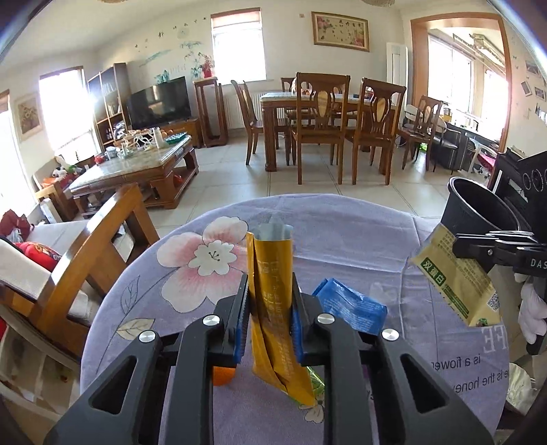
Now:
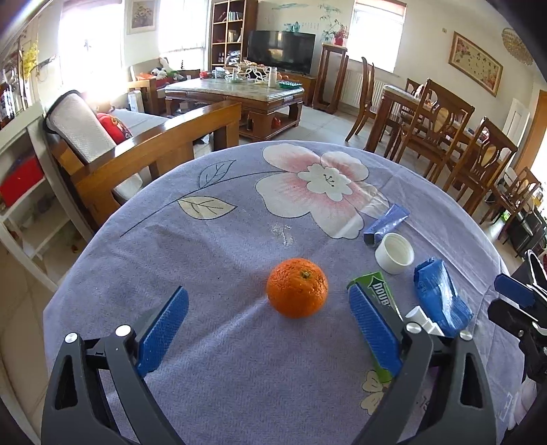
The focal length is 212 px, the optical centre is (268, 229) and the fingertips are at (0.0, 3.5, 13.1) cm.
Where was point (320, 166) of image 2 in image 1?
[204, 245]
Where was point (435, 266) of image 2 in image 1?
[326, 289]
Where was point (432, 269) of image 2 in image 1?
[324, 294]
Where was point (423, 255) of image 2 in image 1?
[319, 279]
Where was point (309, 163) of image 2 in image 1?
[194, 248]
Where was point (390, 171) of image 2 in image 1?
[269, 210]
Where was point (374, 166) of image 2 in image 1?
[252, 215]
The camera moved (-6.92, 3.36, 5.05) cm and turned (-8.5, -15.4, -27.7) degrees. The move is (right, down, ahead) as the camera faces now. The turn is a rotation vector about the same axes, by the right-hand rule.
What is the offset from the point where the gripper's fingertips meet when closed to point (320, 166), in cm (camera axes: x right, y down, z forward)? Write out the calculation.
In image 1: (204, 245)
Lens distortion: too large to triangulate
Depth ≈ 25.2 cm
Right of the camera ≈ 6.6 cm
Down from the camera ≈ -7.9 cm
From the fingertips = (right, down, depth) - fingertips = (6.6, -7.9, 25.2) - (0.0, 3.5, 13.1) = (6.6, -11.4, 12.1) cm
Between the fingers? no
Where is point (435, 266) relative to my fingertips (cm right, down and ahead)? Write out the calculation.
In image 1: (326, 289)
Lens distortion: too large to triangulate
Depth ≈ 14.4 cm
Right of the camera ≈ 15.0 cm
Down from the camera ≈ 3.3 cm
From the fingertips = (right, down, depth) - fingertips = (15.0, 3.3, 14.4) - (0.0, 3.5, 13.1) = (15.0, -0.2, 1.3) cm
Between the fingers? no
